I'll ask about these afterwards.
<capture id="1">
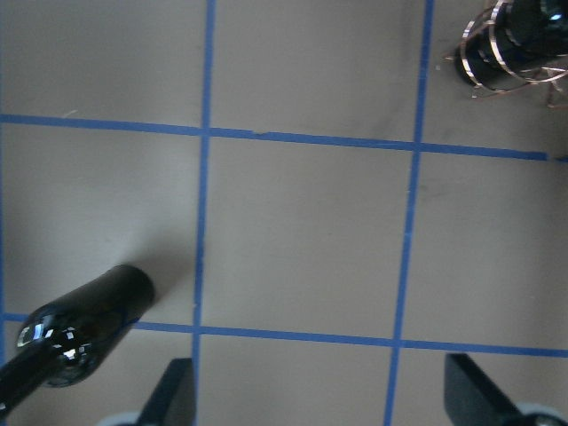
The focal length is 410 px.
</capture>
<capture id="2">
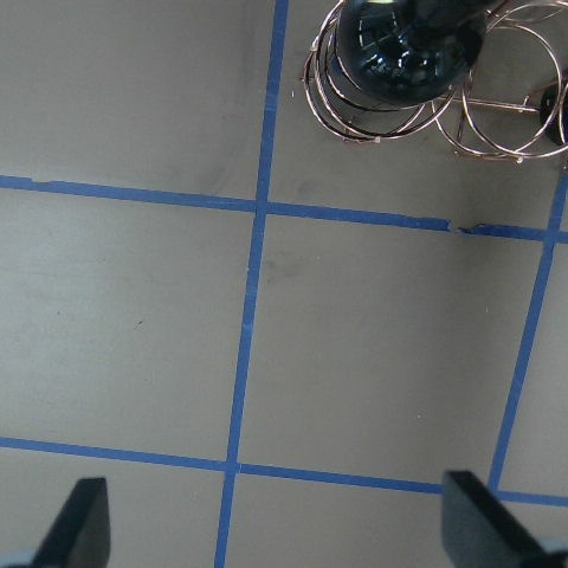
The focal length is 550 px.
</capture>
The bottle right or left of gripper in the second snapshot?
right
